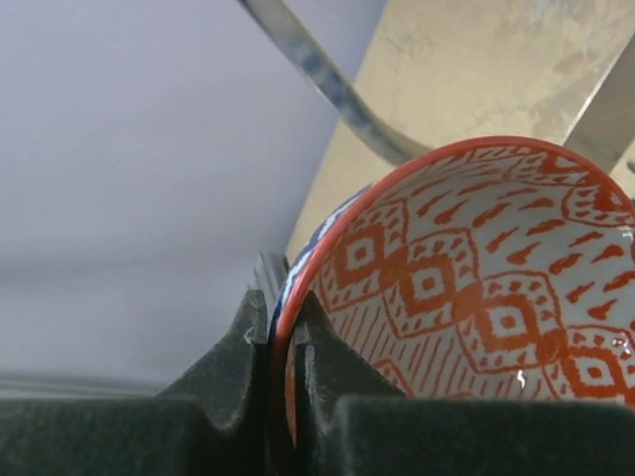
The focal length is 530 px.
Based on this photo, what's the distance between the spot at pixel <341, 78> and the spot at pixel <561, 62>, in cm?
20.1
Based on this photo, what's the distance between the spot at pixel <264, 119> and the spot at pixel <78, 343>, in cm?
41.3
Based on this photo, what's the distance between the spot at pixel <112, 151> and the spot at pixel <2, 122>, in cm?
11.6
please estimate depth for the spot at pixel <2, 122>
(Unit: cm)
54.2
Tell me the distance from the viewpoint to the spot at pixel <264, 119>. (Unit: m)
0.610
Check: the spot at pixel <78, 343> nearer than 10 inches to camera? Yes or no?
no
